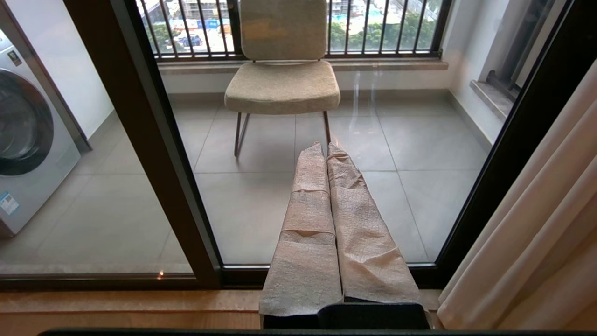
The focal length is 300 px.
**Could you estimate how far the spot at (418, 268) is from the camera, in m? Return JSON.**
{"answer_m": 1.076}

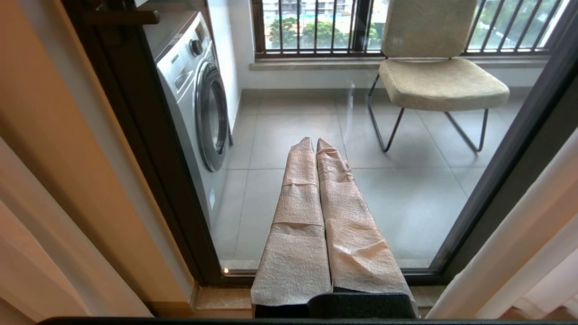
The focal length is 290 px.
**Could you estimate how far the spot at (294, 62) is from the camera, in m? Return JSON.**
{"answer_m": 1.860}

